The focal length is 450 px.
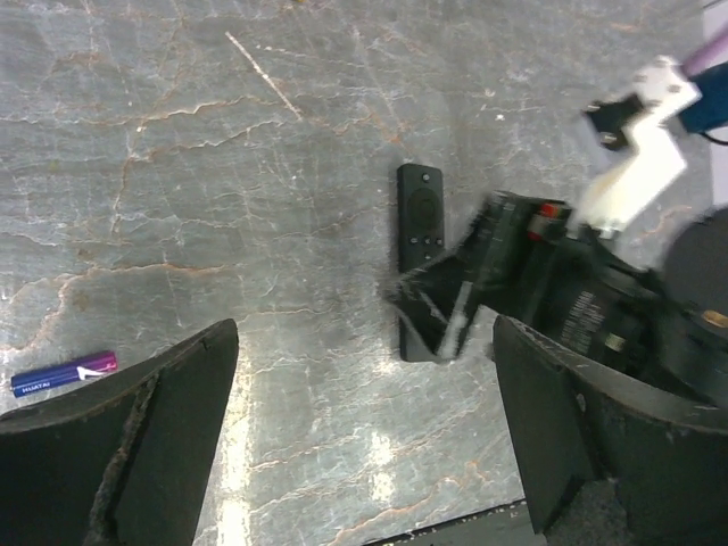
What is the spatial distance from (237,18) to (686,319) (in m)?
0.295

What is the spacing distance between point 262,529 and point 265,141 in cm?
24.2

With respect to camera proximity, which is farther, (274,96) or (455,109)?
(455,109)

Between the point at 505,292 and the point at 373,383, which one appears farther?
the point at 373,383

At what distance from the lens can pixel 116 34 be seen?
245 millimetres

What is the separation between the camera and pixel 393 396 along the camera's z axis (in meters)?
0.328

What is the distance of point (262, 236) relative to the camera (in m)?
0.283

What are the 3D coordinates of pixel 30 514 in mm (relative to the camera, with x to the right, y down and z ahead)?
(-47, 33, 61)

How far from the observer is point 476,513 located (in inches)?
14.39

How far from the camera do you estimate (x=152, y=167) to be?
25.0cm

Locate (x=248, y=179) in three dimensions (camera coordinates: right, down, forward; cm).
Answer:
(-7.7, -6.0, 28.1)

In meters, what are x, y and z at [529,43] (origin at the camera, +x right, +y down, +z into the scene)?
(0.163, -0.237, 0.456)

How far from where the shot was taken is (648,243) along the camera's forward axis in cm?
56.3

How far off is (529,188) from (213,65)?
30.4 centimetres

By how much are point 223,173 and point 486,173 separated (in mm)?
237

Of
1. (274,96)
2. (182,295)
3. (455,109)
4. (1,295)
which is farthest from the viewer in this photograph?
(455,109)

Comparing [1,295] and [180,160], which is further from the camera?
[180,160]

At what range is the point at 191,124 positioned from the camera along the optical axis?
10.40 inches

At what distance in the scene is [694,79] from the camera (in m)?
0.631

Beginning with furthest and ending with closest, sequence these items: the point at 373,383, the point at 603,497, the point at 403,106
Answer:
1. the point at 403,106
2. the point at 373,383
3. the point at 603,497

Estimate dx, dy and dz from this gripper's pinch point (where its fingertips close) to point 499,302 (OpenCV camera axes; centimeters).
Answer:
(7.4, -0.4, 9.9)

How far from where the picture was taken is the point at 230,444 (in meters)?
0.262

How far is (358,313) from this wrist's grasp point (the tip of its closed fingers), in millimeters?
169

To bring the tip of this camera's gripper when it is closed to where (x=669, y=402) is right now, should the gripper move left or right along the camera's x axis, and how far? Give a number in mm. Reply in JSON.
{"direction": "right", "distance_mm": 61}

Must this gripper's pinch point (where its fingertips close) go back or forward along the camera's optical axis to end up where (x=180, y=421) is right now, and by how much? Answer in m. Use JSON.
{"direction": "back", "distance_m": 0.045}

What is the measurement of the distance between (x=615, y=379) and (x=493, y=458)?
315 mm

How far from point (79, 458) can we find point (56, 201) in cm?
20.4
